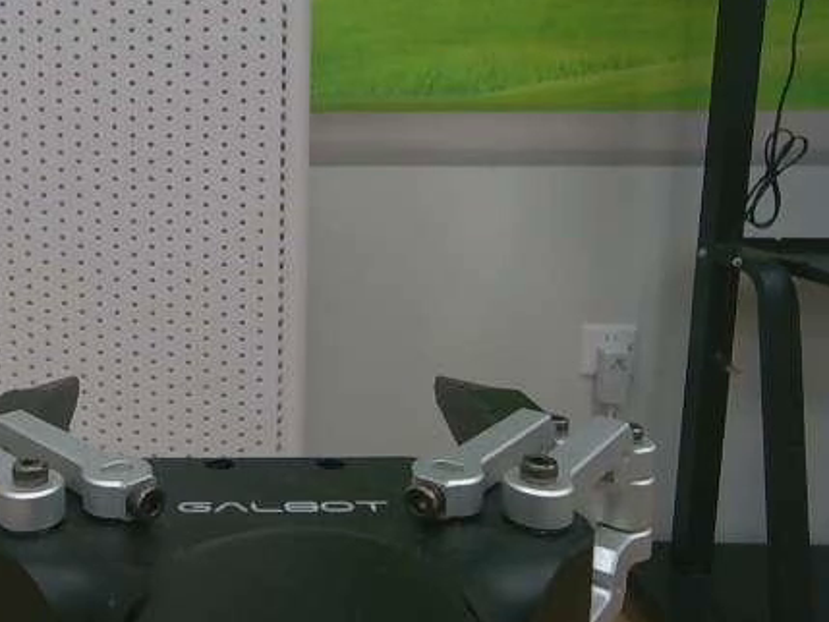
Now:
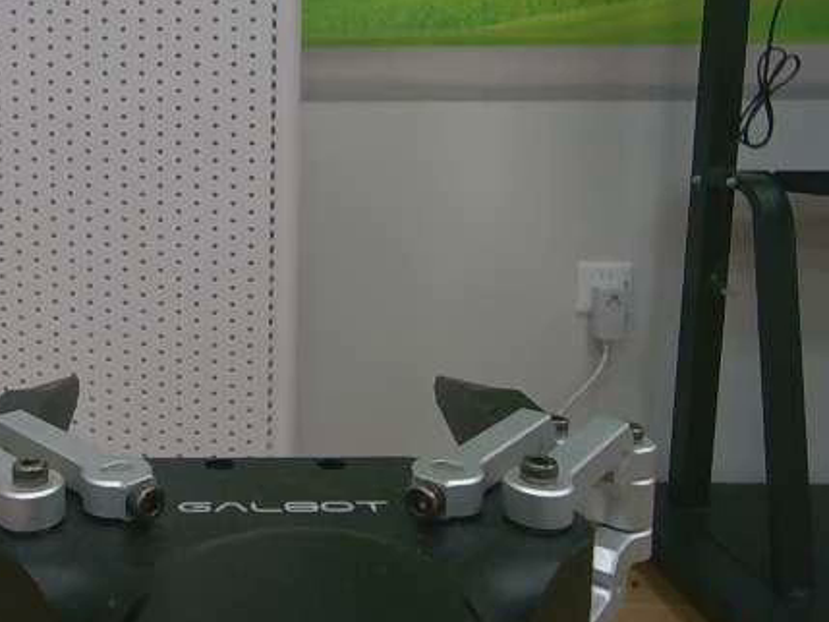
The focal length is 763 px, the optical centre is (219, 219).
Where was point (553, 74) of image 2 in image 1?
[560, 139]
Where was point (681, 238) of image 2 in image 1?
[686, 301]
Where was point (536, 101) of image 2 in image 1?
[543, 166]
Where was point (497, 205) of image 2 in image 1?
[503, 268]
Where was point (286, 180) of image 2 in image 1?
[294, 301]
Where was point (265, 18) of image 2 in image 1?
[274, 143]
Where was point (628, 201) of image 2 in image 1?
[634, 265]
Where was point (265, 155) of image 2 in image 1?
[273, 276]
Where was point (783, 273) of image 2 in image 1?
[787, 359]
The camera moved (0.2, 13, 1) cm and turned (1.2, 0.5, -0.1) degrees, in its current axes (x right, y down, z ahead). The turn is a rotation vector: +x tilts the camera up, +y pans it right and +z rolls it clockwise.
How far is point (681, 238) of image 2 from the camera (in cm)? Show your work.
Same point in image 1: (686, 301)
Lens distortion: small
With the camera's turn undone = (686, 301) rotated by (-1.2, -0.5, 0.1) degrees = (678, 318)
Shift in y = 318 - 238 = 80 px
Pixels from centre = 318 - 219 = 99 px
Depth = (focal length · move down - pixels from centre · move ahead) / shift = (763 · 13 - 99 · 1) / 80 = (9919 - 99) / 80 = 9820 / 80 = 122.8 cm
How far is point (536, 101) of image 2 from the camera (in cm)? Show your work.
Same point in image 1: (543, 166)
Lens distortion: small
With the camera's turn undone = (543, 166) rotated by (-1.2, -0.5, 0.1) degrees = (535, 183)
Shift in y = 183 - 101 = 82 px
Pixels from centre = 183 - 219 = -36 px
Depth = (focal length · move down - pixels from centre · move ahead) / shift = (763 · 13 - (-36) · 1) / 82 = (9919 - (-36)) / 82 = 9955 / 82 = 121.4 cm
